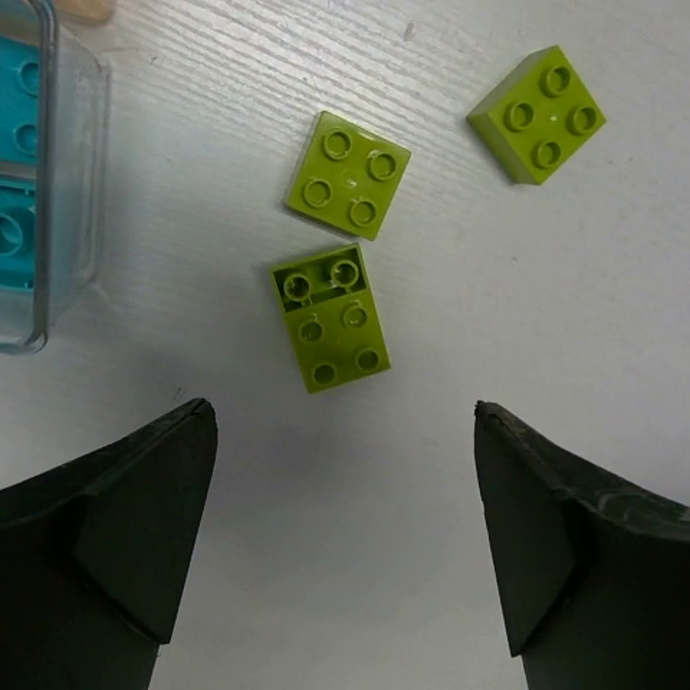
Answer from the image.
In this wrist-cam shot, is the lime-green lego at x=541, y=114 right of the fingers? Return JSON.
Answer: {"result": true}
How long is a straight line from the fingertips to the lime brick at x=324, y=288 in inches? Return JSON.
Answer: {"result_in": 2.4}
Compute the distance along the gripper's forward axis from the finger tips to the lime-green lego at x=541, y=114. In inches, please. Return JSON.
Answer: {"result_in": 3.8}
